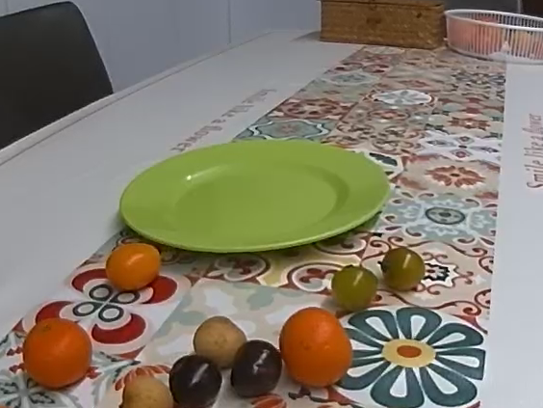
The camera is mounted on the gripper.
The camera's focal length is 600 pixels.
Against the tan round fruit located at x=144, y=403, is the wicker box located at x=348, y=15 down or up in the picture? Up
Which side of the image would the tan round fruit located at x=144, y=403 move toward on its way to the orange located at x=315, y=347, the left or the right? Right
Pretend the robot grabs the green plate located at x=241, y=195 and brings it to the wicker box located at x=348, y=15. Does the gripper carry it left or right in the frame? Right
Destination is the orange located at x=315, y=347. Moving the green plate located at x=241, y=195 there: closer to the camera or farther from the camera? Closer
